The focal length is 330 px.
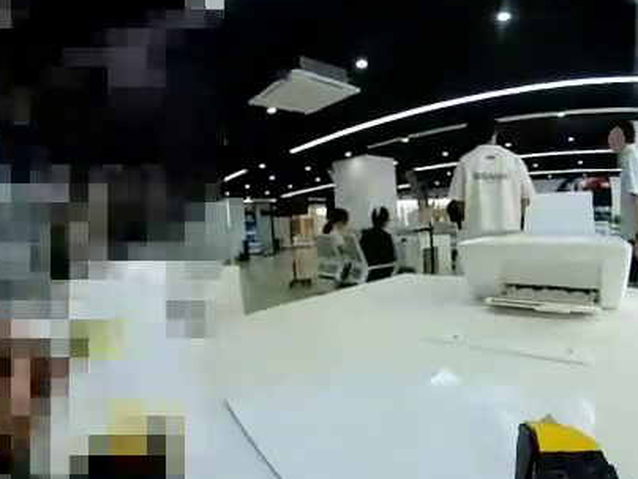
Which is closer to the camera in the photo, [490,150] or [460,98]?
[490,150]

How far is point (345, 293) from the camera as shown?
99.2 cm

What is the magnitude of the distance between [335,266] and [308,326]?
2928 mm

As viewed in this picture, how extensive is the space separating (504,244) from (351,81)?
3.373 metres

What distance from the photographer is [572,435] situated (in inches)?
2.75

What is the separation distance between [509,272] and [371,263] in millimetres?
2424

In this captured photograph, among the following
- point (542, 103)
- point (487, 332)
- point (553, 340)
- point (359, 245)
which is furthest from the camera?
point (542, 103)

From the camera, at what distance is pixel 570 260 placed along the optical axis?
56.7 cm

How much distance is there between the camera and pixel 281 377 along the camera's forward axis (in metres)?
0.426

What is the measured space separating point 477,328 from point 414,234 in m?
3.303

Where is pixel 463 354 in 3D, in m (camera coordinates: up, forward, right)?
(-0.165, 0.428, 0.209)

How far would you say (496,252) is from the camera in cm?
69.0

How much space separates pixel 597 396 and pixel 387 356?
30.8 centimetres

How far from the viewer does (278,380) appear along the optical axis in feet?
1.372

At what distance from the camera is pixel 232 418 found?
0.321 metres

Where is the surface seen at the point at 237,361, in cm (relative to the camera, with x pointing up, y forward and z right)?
(-19.2, 49.7, -13.4)

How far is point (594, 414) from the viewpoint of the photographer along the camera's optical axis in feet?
0.679

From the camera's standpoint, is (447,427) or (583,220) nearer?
(447,427)

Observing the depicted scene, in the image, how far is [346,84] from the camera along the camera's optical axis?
3209 mm

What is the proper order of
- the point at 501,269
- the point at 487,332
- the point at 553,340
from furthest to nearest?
1. the point at 501,269
2. the point at 487,332
3. the point at 553,340

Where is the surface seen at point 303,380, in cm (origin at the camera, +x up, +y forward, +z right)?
(-18.4, 41.0, -2.2)

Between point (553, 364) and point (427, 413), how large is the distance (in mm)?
209
